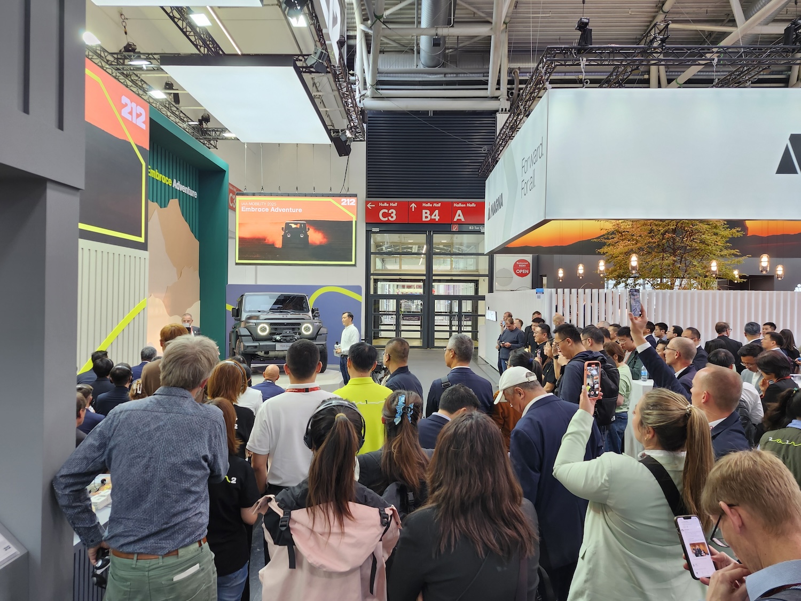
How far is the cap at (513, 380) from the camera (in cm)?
283.0
